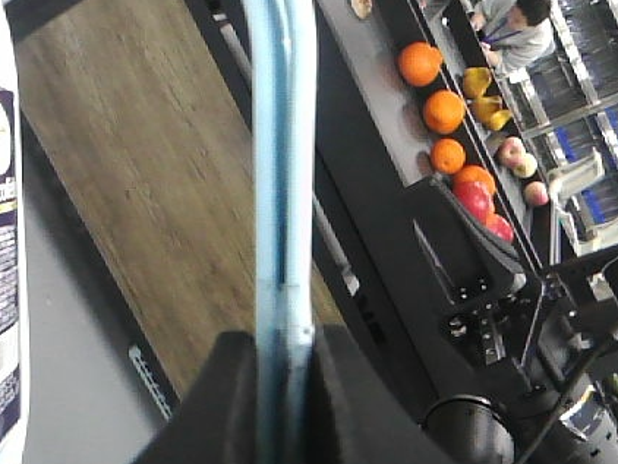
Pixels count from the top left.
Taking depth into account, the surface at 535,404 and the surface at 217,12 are 88 cm apart.
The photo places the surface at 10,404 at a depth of 24 cm.
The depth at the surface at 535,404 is 43 cm.
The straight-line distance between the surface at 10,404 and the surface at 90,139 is 112 cm.
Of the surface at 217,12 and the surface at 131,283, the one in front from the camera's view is the surface at 217,12.
